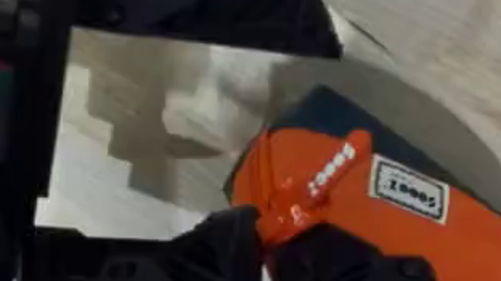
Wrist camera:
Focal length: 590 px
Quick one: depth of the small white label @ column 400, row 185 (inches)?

8.6

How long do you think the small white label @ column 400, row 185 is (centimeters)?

3.2

